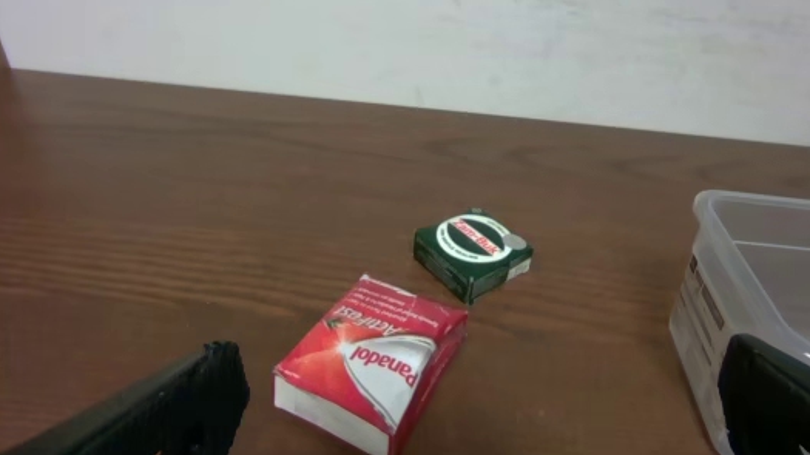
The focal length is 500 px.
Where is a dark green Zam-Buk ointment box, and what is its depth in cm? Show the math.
Location: (472, 253)
Edge pixels: (443, 282), (497, 222)
Size in the image = √((497 − 443)² + (282 − 222)²) = 81 px
Real size ≈ 6.1 cm
Distance = focal length × real size ÷ size in the image = 500 × 6.1 ÷ 81 = 37.7 cm
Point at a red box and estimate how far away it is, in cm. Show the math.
Location: (360, 372)
Edge pixels: (327, 429), (403, 291)
Size in the image = √((403 − 327)² + (429 − 291)²) = 158 px
Real size ≈ 8.1 cm
Distance = focal length × real size ÷ size in the image = 500 × 8.1 ÷ 158 = 25.6 cm
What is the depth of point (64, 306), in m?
0.309
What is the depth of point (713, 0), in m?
0.545
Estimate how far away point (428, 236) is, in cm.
36.1
